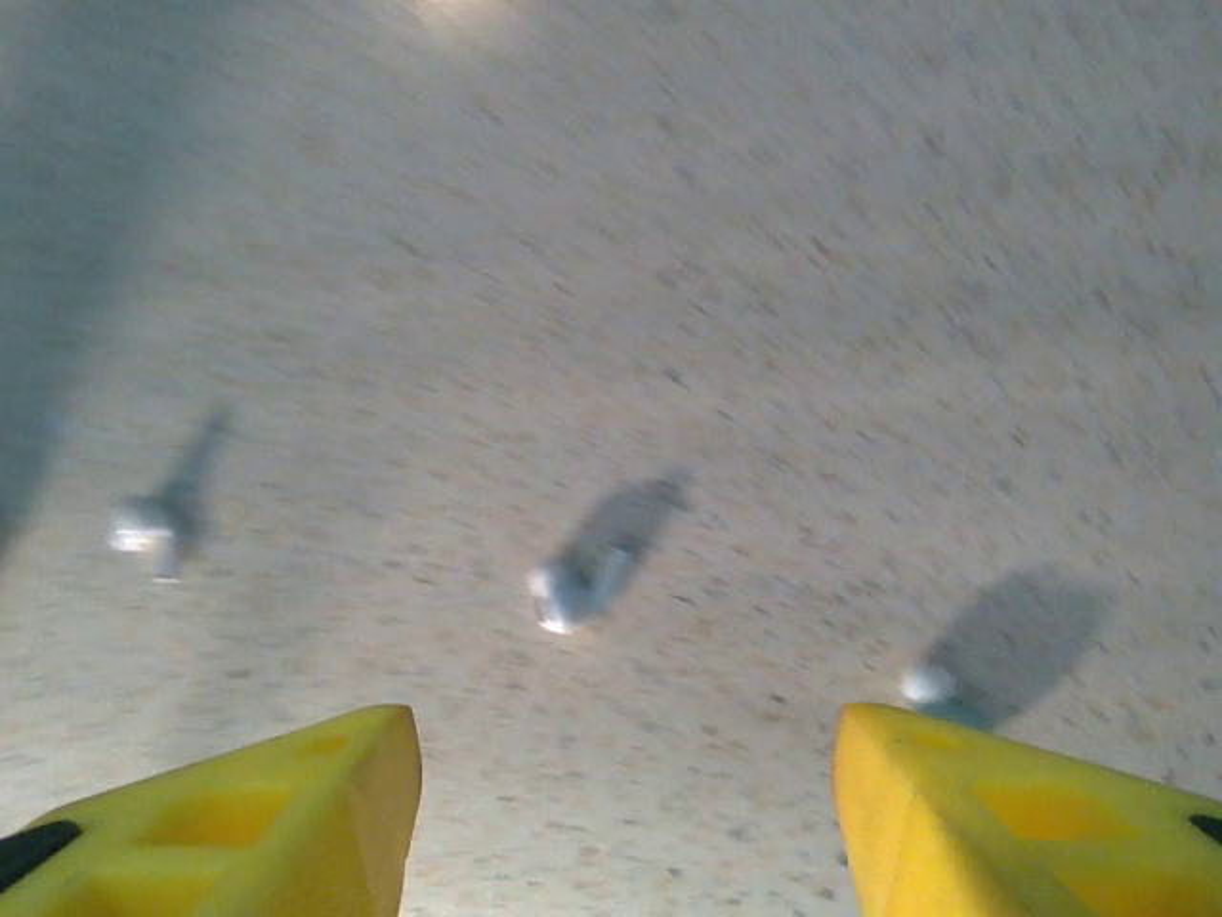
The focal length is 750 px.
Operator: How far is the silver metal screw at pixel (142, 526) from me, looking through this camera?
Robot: about 26.6 cm
